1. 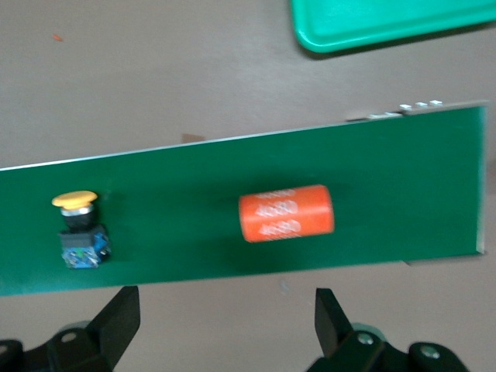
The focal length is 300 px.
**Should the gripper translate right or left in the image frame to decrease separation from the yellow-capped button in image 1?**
left

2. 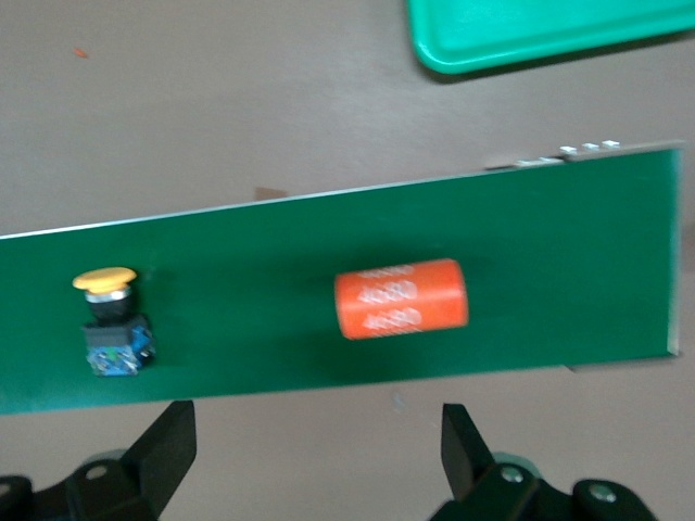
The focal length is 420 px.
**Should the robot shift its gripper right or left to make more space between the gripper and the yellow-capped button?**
right

